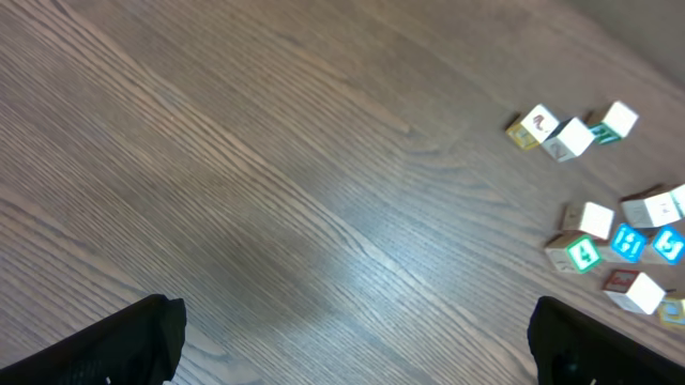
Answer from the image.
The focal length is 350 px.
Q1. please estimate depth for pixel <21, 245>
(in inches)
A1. It's 12 in away.

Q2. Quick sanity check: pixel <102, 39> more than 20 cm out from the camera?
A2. yes

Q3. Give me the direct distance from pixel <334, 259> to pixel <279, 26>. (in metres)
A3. Roughly 0.25 m in a straight line.

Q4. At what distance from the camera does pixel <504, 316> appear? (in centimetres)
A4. About 35 cm.

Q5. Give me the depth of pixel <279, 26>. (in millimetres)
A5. 370 mm from the camera.

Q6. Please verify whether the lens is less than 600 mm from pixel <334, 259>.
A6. yes

